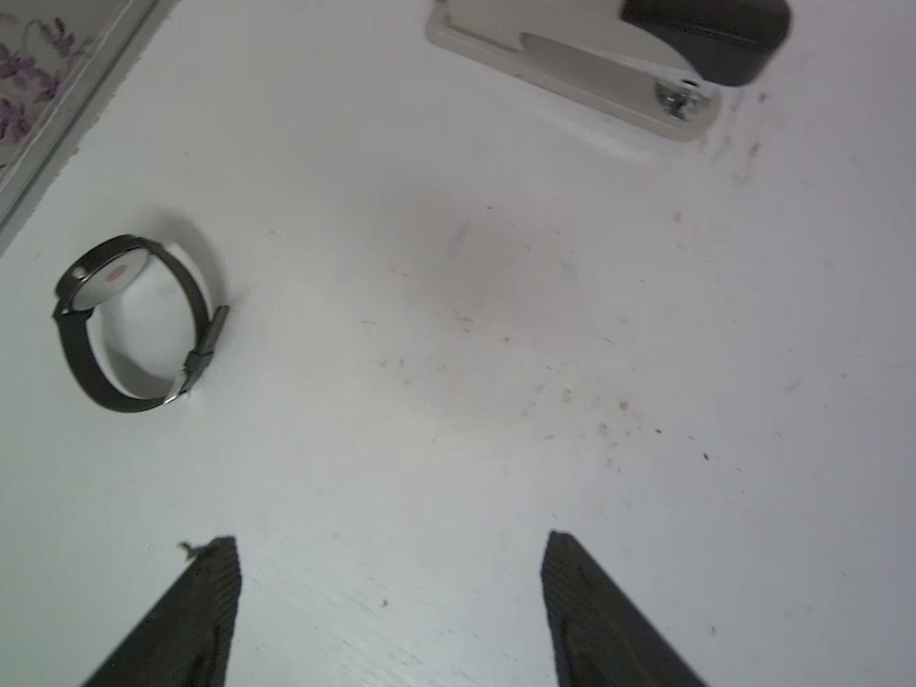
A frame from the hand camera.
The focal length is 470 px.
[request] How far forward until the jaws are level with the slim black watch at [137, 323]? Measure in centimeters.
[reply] 13.2
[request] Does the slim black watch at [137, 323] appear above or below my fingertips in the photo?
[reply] above
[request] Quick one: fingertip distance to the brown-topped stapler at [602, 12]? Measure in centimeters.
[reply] 21.1
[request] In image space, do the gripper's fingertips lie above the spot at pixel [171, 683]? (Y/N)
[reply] Y
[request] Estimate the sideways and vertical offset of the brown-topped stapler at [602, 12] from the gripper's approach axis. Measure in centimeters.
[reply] right: 8.8; up: 9.8
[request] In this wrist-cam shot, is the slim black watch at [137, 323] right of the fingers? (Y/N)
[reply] N
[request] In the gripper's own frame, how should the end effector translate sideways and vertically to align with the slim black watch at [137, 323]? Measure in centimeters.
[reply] left: 12.2; down: 2.5
